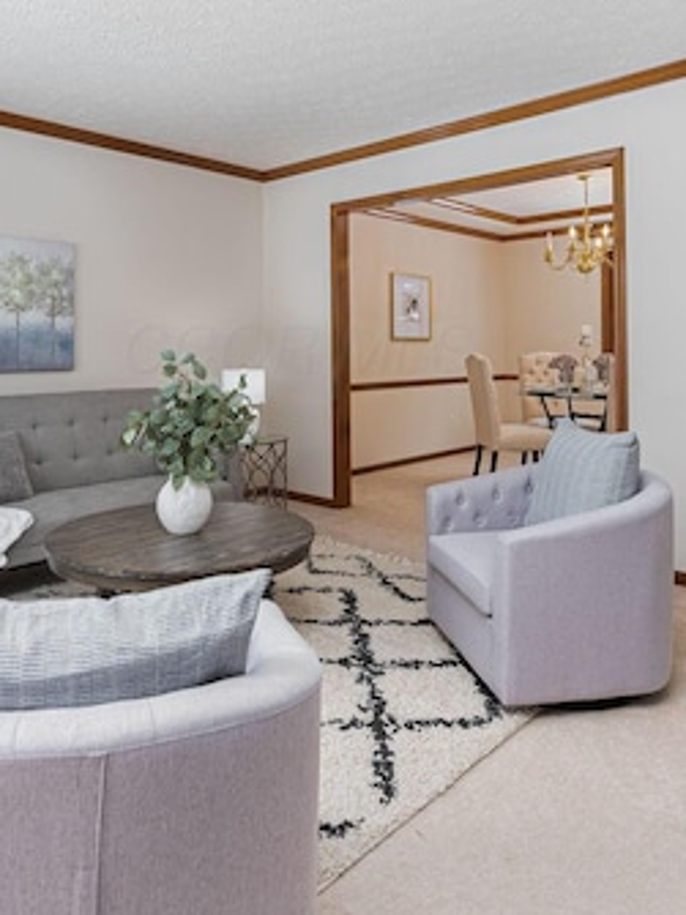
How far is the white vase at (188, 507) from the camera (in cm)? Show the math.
Edges: (154, 505), (213, 505)
Physical size: about 22.1 cm
Size in pixels = 213 - 154 = 59 px
Focal length: about 750 px
Distance = focal length * physical size / size in pixels = 750 * 22.1 / 59 = 280.9 cm
